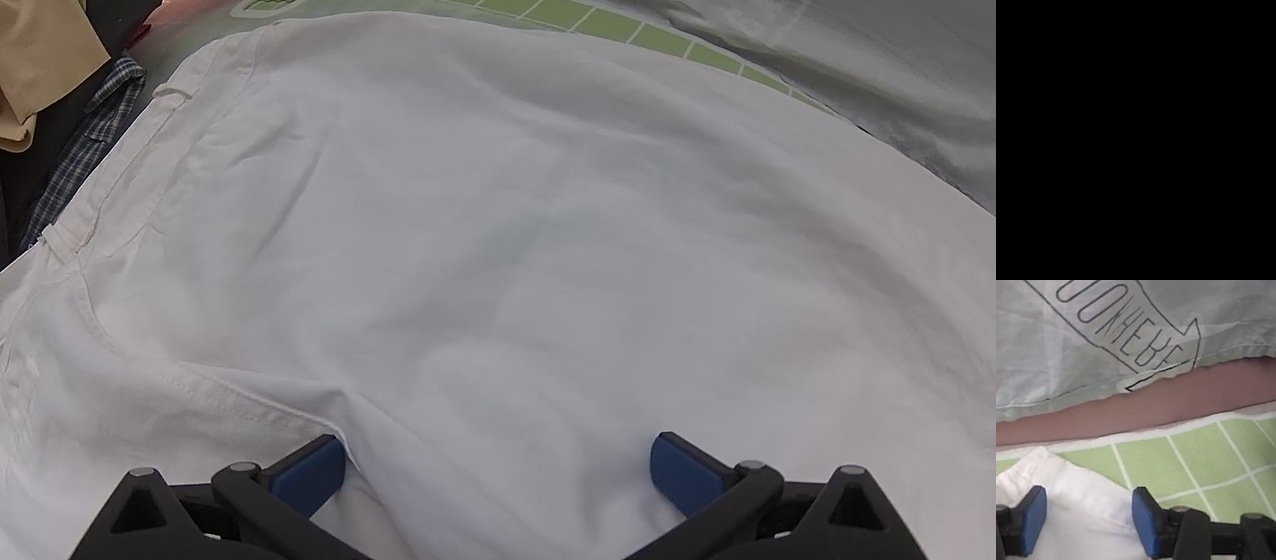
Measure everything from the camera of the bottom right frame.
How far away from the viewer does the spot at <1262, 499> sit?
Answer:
18.2 cm
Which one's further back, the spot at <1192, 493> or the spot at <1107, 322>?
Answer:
the spot at <1192, 493>
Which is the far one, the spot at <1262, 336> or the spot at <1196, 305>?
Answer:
the spot at <1262, 336>
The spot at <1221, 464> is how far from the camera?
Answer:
19.8 cm
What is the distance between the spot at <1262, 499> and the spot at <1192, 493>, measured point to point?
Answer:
4.4 cm
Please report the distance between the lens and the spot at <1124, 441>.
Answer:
19.8 cm
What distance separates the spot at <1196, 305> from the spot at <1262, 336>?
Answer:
6.3 cm
